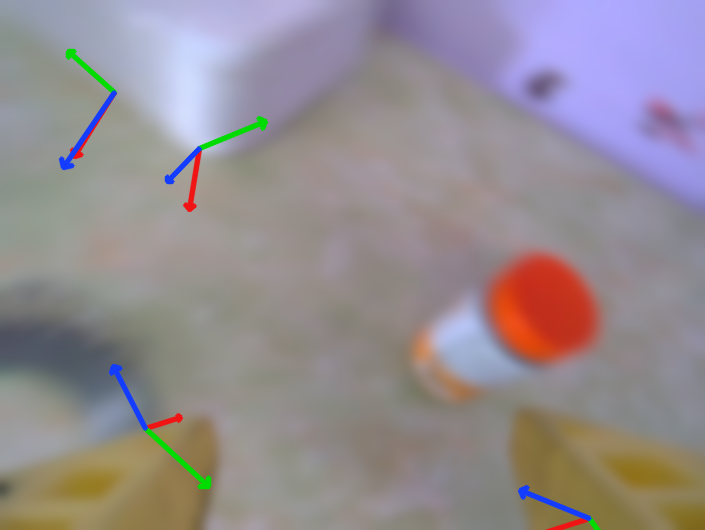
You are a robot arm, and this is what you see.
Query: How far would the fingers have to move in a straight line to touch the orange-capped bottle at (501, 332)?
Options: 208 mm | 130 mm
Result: 130 mm
